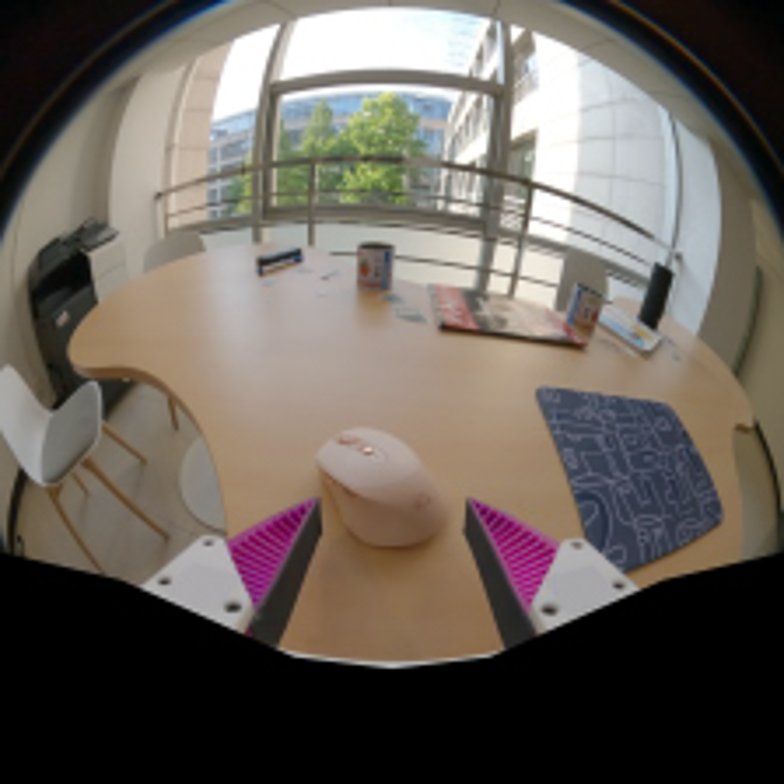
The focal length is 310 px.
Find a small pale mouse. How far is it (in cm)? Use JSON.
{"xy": [383, 491], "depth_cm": 18.9}
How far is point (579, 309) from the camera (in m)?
0.52
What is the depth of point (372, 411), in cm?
30.6
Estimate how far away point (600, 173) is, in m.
1.52
